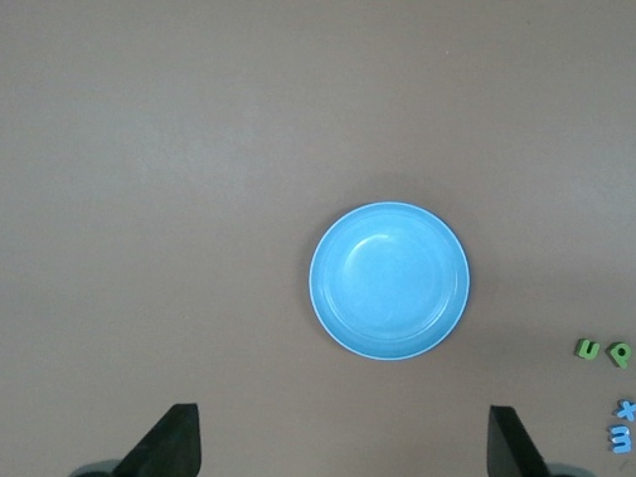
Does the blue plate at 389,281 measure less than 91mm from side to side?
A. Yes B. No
B.
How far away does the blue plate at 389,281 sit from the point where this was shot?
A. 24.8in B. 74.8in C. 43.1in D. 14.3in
A.
